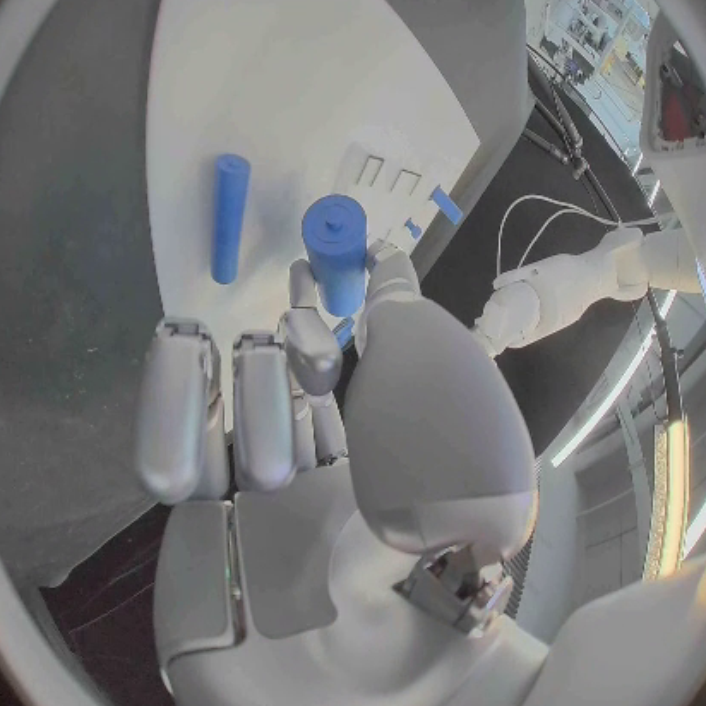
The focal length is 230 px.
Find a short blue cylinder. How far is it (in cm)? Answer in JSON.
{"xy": [232, 172], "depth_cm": 7.2}
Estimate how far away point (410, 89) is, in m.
0.122
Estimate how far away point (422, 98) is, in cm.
13.6
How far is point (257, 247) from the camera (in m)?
0.128
